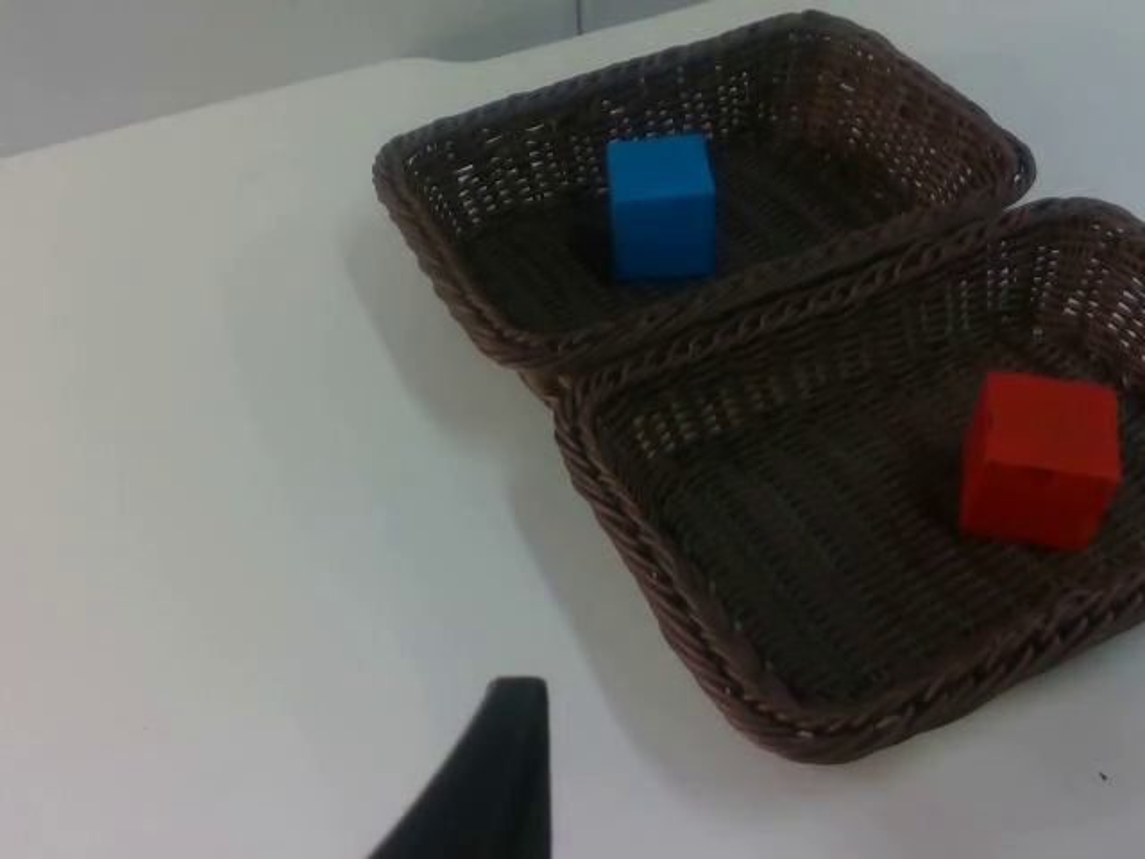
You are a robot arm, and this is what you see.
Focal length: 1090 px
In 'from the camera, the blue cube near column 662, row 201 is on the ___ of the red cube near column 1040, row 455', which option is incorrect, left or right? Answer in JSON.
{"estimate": "right"}
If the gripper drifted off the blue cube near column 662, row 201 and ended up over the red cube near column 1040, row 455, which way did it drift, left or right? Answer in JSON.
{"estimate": "right"}
